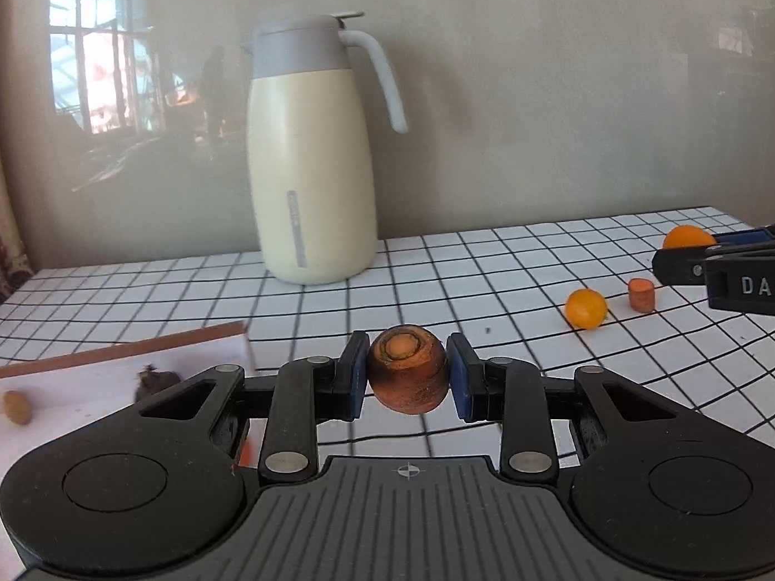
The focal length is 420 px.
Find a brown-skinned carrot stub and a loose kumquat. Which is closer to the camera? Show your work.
Brown-skinned carrot stub: pixel (407, 375), depth ~ 12.8 cm
Loose kumquat: pixel (586, 309), depth ~ 31.8 cm
Depths: 12.8 < 31.8
Answer: brown-skinned carrot stub
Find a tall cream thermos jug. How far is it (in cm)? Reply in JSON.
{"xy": [309, 158], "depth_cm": 38.0}
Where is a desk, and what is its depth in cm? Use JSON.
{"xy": [520, 280], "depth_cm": 41.6}
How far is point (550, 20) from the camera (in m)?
0.483
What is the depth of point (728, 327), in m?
0.296
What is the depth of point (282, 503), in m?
0.050
